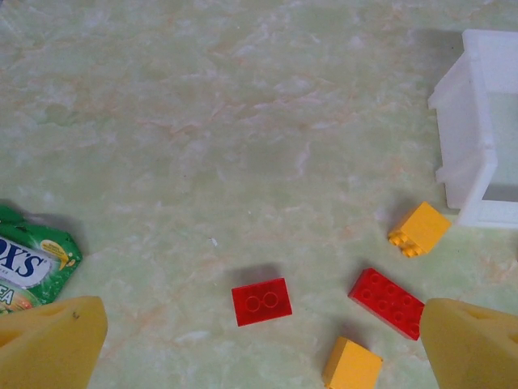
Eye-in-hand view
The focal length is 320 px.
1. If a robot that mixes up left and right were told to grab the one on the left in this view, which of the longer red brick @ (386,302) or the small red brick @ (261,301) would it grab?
The longer red brick
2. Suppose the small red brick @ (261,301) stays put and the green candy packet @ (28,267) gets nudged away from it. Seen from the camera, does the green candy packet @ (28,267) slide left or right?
Left
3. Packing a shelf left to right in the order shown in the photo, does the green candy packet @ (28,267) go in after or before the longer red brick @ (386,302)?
Before
